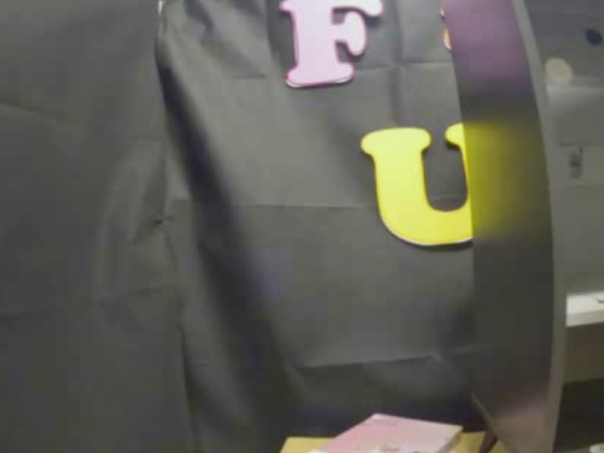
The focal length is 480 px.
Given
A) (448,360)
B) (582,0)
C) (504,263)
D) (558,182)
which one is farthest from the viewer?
(448,360)

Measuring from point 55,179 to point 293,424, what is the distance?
0.80 metres

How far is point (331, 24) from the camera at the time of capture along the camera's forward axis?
1.23 m

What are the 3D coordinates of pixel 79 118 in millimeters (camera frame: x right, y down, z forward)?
(-456, -250, 866)

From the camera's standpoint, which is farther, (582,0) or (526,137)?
(582,0)

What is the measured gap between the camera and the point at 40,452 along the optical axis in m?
0.61

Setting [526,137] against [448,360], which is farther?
[448,360]

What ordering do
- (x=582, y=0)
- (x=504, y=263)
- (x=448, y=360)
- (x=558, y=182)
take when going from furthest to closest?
(x=448, y=360) > (x=582, y=0) > (x=504, y=263) > (x=558, y=182)

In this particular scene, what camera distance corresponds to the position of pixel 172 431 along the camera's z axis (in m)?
0.96

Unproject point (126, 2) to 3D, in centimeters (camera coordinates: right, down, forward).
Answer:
(-46.7, -68.6, 107.2)

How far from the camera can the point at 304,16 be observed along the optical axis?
1.24 m

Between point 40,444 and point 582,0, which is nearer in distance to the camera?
point 40,444

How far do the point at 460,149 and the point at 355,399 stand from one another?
720 millimetres

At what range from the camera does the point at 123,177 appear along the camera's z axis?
1.00m

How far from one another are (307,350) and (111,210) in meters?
0.56

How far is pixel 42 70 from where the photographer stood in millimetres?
762

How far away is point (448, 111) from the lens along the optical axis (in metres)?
1.14

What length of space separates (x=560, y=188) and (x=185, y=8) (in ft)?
4.10

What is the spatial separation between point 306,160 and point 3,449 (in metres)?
0.95

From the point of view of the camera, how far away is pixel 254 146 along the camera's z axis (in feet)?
3.75

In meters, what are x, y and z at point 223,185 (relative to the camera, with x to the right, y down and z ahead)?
(-0.188, -0.113, 1.118)

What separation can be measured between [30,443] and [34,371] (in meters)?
0.14

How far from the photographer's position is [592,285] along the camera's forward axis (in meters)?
0.71
